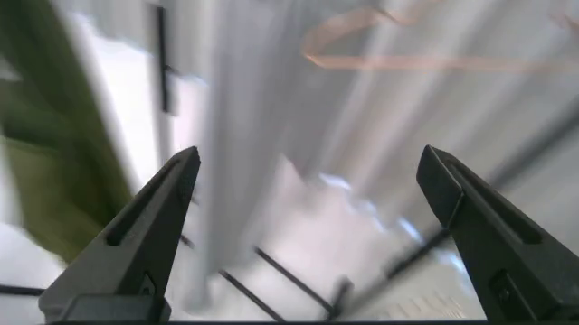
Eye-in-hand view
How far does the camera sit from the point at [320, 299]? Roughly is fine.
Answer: 1.01 metres
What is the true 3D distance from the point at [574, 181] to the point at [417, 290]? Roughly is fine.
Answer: 0.63 metres
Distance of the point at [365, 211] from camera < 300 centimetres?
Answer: yes
